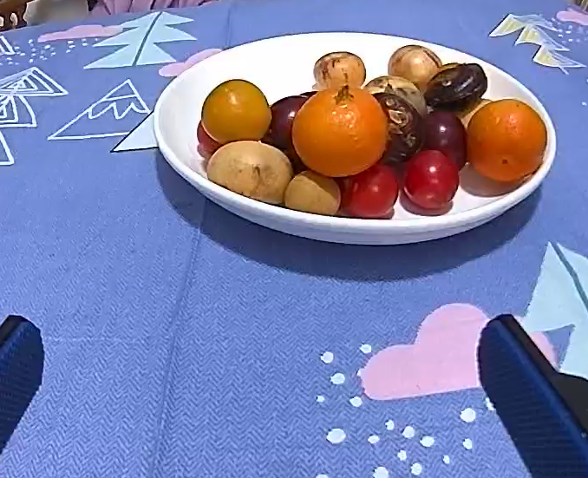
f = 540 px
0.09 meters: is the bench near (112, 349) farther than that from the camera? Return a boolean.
True

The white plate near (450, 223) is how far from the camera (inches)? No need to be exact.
9 inches

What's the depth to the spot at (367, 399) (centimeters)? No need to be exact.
21 centimeters

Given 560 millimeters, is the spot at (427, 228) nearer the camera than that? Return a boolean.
True

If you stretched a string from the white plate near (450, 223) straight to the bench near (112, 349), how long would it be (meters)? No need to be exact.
0.16 meters

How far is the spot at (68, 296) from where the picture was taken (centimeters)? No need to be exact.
25 centimeters

